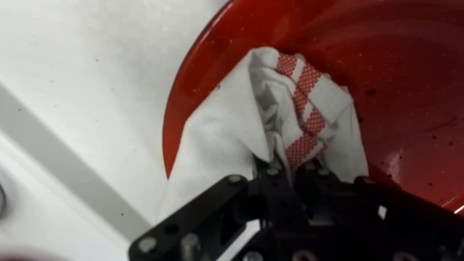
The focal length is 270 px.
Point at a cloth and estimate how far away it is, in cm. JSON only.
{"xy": [276, 110], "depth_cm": 14.6}
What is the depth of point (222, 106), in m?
0.144
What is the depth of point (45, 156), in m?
0.192
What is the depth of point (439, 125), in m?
0.167
